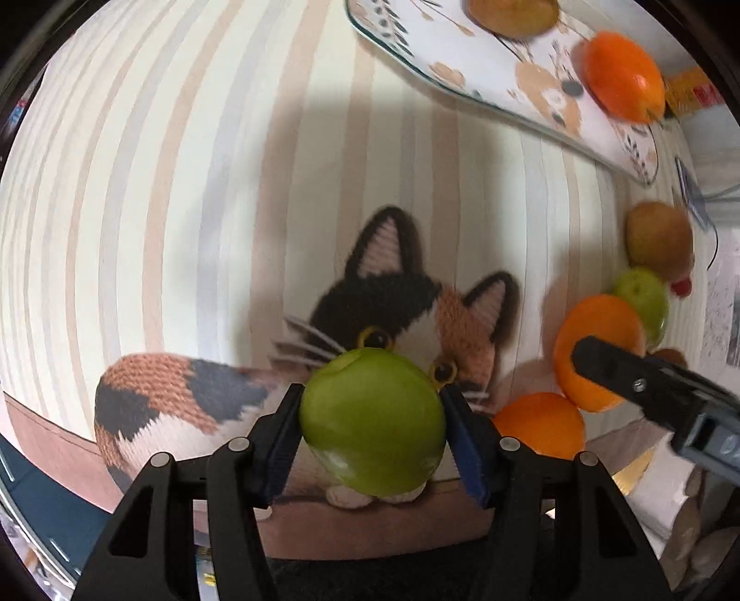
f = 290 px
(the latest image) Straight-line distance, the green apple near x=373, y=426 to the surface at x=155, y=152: 17.0 cm.
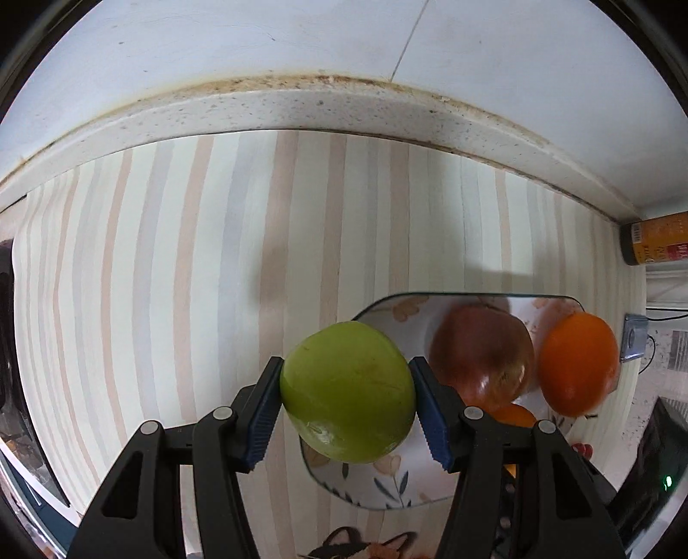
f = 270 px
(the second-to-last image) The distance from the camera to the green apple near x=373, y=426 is 8.3 cm.
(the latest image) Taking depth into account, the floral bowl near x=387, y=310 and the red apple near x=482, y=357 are 5.8 cm apart.
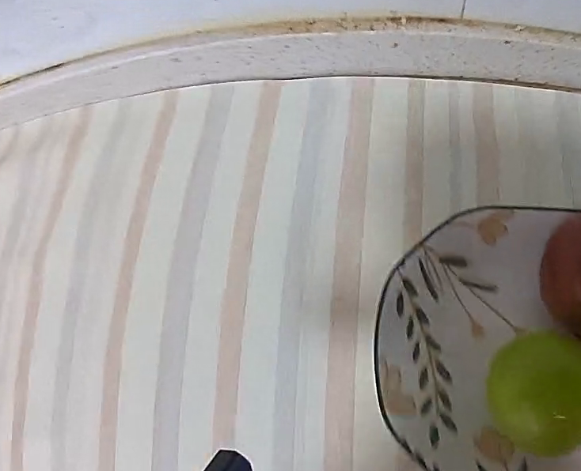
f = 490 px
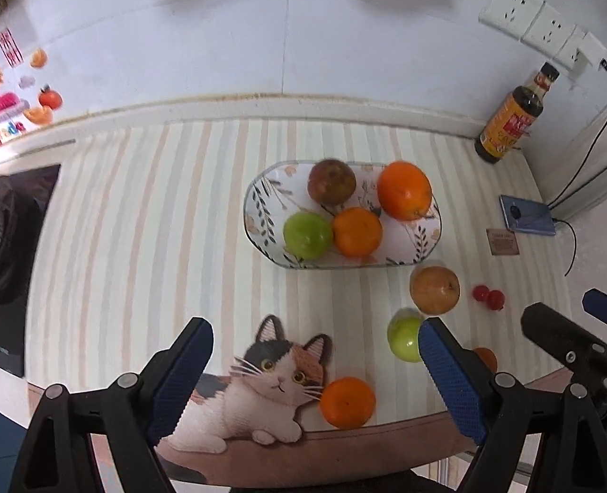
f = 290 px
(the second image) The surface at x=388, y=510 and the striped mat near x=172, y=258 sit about 26.5 cm from each other.
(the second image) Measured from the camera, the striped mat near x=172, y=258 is 15.1 cm away.
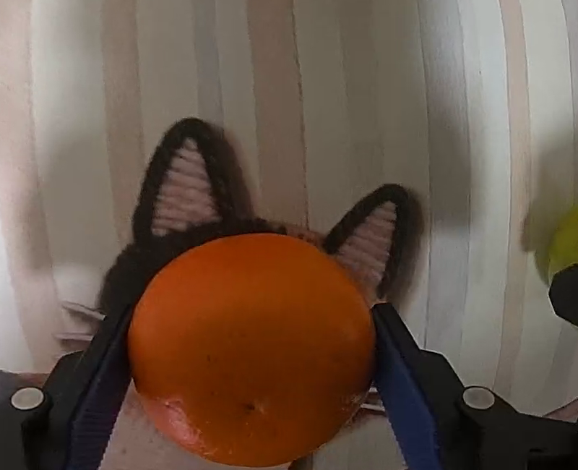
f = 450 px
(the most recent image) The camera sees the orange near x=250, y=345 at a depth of 8.8 cm.
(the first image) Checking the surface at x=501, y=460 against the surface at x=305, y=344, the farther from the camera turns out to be the surface at x=305, y=344.
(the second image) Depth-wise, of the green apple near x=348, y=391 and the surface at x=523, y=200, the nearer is the green apple near x=348, y=391.
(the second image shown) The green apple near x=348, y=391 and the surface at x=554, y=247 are 24.0 cm apart.
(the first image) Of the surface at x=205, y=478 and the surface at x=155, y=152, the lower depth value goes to the surface at x=205, y=478.
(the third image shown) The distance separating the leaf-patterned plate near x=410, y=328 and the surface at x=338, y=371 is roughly 4.7 cm.
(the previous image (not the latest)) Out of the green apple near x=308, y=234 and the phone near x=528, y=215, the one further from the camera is the phone.
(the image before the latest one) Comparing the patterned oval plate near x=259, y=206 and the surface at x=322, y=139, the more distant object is the surface at x=322, y=139.
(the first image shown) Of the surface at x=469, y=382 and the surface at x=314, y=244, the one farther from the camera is the surface at x=469, y=382.
